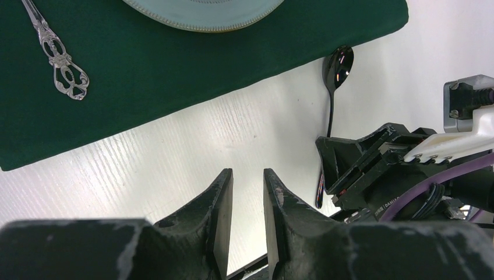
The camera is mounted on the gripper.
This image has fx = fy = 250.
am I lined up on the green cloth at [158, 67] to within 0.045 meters No
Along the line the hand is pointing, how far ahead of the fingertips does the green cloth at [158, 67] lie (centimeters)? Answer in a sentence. Measured along the approach axis, the fingertips are short of the green cloth at [158, 67] by 12.4 centimeters.
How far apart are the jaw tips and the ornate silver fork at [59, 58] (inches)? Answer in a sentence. The ornate silver fork at [59, 58] is located 7.5 inches from the end effector's fingertips.
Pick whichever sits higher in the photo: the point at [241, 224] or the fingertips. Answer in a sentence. In the photo, the fingertips appear higher than the point at [241, 224].
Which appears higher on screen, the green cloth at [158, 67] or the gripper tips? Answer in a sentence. The green cloth at [158, 67] is higher in the image.
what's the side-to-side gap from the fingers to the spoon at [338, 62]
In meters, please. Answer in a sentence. The off-center distance of the spoon at [338, 62] from the gripper centerline is 0.108 meters to the right.
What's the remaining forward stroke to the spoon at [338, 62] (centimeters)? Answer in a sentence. The approach-axis offset between the TCP and the spoon at [338, 62] is 18.0 centimeters.
